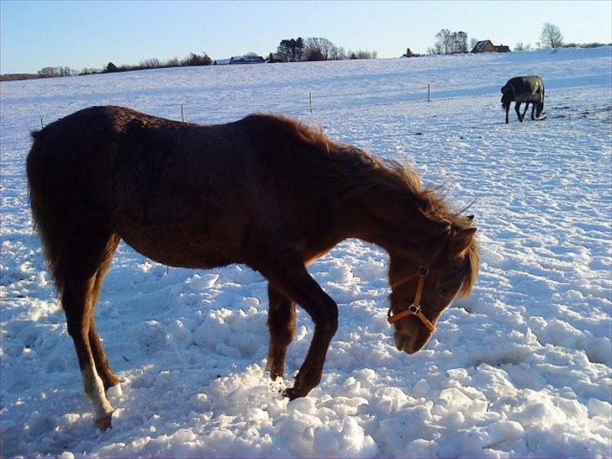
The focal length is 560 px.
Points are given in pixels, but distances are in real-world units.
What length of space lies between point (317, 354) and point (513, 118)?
17.7m

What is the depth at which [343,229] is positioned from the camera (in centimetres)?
328

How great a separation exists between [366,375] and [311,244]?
3.39ft

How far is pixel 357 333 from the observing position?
14.1ft

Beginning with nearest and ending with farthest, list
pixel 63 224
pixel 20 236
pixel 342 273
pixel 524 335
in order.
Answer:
pixel 63 224 < pixel 524 335 < pixel 342 273 < pixel 20 236

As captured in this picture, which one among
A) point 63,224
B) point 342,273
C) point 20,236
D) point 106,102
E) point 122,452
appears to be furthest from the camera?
point 106,102

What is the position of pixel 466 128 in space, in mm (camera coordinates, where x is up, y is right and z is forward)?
(3036, 4824, 16719)

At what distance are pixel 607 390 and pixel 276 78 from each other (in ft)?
113

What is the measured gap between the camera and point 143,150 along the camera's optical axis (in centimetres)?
337

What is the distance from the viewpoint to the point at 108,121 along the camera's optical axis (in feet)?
11.5

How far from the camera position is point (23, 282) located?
565 centimetres

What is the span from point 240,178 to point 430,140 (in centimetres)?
1214

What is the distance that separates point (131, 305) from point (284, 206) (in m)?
2.56

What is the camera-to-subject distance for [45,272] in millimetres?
5918

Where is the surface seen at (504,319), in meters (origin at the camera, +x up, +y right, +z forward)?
(-0.72, 1.59, 4.46)

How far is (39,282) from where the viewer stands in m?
5.66

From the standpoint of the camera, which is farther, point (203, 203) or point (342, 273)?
point (342, 273)

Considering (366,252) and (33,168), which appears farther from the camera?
(366,252)

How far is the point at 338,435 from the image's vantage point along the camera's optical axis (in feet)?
8.93

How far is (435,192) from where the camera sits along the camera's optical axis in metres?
3.42

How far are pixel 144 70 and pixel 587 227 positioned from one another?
42669mm

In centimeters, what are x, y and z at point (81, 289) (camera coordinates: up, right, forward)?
(-38, -141, 350)

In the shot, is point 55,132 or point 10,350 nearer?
point 55,132
